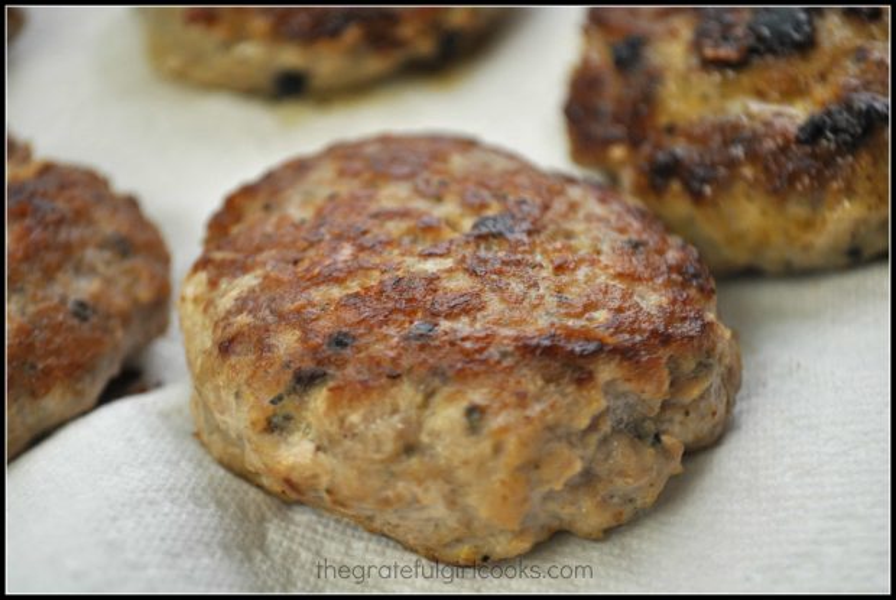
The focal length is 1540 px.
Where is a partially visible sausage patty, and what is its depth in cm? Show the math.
Position in the image: (453, 344)
Edge pixels: (179, 301), (734, 392)
Size in pixels = √((734 - 179)² + (392 - 301)²) = 562 px
Actual size ≈ 7.2 cm
Distance = focal length · actual size / size in pixels = 1540 · 7.2 / 562 = 19.7 cm
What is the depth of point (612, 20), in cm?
25.6
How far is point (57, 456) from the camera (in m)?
0.208
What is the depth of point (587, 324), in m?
0.195
